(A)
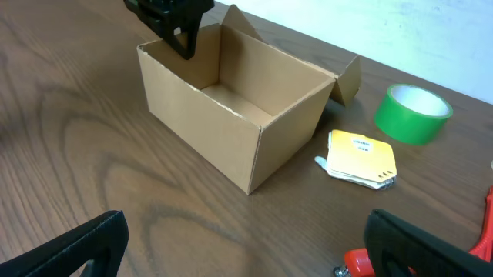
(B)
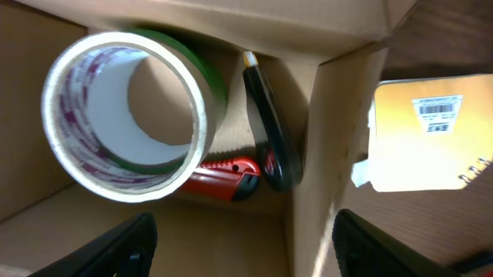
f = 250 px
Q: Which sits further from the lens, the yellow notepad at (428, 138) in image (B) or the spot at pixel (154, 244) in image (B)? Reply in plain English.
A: Comparing how far the spot at pixel (154, 244) in image (B) and the yellow notepad at (428, 138) in image (B) are from the camera, the farther is the yellow notepad at (428, 138) in image (B).
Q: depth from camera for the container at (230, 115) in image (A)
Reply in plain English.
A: The range from the camera to the container at (230, 115) in image (A) is 0.230 meters.
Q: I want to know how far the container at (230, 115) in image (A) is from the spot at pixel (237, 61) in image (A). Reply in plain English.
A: distance from the container at (230, 115) in image (A) to the spot at pixel (237, 61) in image (A) is roughly 0.183 meters
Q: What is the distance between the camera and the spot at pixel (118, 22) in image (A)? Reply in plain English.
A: The spot at pixel (118, 22) in image (A) has a depth from the camera of 0.608 meters.
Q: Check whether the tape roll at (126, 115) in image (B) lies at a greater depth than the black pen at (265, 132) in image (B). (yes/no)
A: yes
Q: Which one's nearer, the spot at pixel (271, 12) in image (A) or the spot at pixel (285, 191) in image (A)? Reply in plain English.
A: When the spot at pixel (271, 12) in image (A) and the spot at pixel (285, 191) in image (A) are compared by distance to the camera, the closer is the spot at pixel (285, 191) in image (A).
